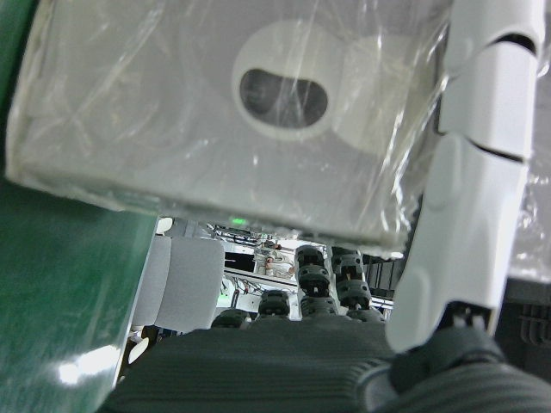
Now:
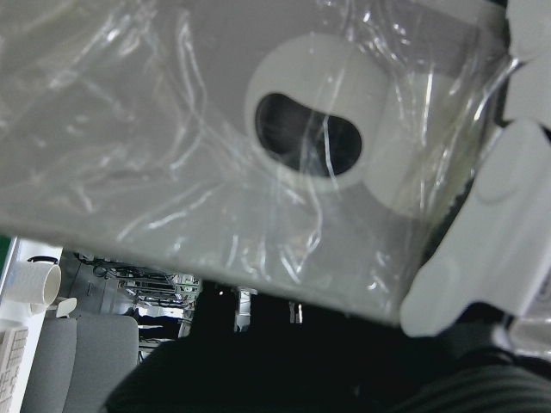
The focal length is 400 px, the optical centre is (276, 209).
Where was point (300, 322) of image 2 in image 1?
out of view
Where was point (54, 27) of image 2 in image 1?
out of view
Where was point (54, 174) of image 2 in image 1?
out of view
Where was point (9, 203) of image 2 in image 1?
out of view
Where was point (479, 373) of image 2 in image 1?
on the gripper
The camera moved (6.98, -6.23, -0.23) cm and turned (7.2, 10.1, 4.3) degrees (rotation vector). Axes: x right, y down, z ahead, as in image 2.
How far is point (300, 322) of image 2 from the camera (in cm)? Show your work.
Match in image 1: out of view, so can't triangulate
Estimated depth ≈ 13.2 cm
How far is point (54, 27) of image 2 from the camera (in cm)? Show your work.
Match in image 1: out of view, so can't triangulate
Estimated depth ≈ 13.4 cm
